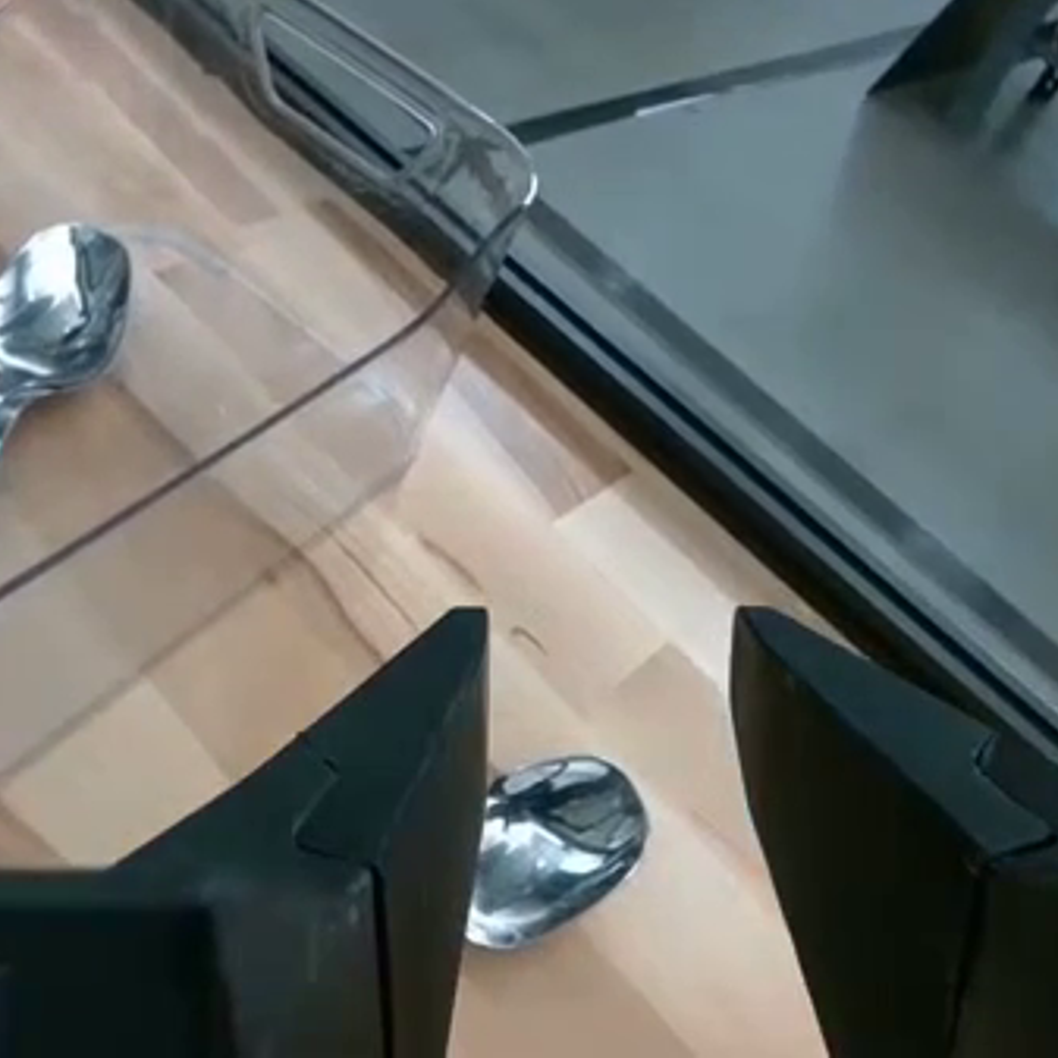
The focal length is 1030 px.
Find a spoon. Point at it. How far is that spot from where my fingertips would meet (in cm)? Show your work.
Where the fingertips would meet: pixel (637, 657), depth ≈ 10.9 cm
Spoon: pixel (566, 817), depth ≈ 25.6 cm
Forward = object depth - fingertip depth = 25.6 - 10.9 = 14.7 cm
Right of the fingertips ≈ -0.3 cm
Down from the fingertips ≈ 6.5 cm
Distance = √(forward² + right² + down²) = √(14.7² + (-0.3)² + 6.5²) = 16.1 cm
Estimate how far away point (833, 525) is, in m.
0.354
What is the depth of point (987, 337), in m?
2.121
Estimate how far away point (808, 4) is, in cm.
299.8
